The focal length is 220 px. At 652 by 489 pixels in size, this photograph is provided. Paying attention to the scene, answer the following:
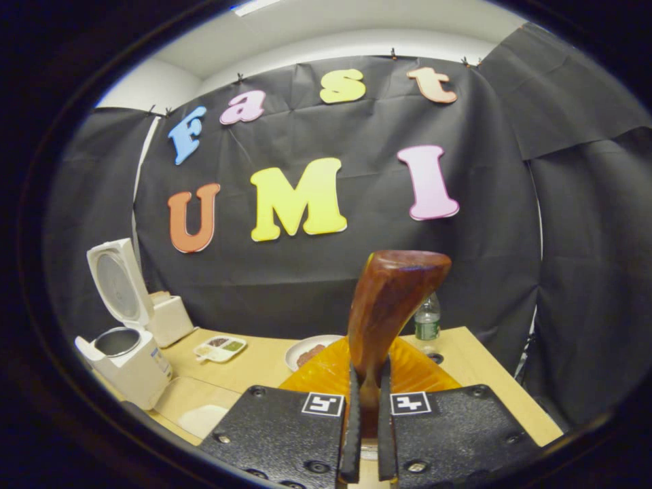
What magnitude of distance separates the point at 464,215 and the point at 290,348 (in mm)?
732

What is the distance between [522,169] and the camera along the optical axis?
20.77 inches

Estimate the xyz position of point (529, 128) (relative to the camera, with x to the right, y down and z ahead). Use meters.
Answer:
(0.727, -0.525, 0.419)

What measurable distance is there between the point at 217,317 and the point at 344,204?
73.5cm

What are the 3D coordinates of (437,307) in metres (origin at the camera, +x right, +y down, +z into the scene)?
(0.246, 0.163, 0.422)

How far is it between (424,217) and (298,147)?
0.562 meters

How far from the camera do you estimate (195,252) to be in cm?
79.3

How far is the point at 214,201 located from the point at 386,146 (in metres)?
0.712

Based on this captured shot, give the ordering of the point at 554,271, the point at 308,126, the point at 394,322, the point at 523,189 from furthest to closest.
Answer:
the point at 308,126, the point at 523,189, the point at 554,271, the point at 394,322

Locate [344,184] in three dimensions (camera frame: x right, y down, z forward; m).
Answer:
(0.059, -0.238, 0.730)

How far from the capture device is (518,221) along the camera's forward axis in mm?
551

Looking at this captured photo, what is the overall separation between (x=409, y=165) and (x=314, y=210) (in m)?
0.378

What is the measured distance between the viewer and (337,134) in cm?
73.7

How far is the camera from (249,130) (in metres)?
0.792

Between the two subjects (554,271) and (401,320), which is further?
(554,271)

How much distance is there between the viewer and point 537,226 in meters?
0.519

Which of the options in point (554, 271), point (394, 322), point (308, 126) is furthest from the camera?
point (308, 126)

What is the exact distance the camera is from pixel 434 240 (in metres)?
0.652

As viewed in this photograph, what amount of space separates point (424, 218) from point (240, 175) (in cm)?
72.8

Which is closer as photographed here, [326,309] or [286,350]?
[286,350]

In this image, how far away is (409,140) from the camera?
66.9 centimetres

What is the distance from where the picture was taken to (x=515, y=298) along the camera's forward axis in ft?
1.836

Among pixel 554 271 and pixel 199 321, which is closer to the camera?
pixel 554 271
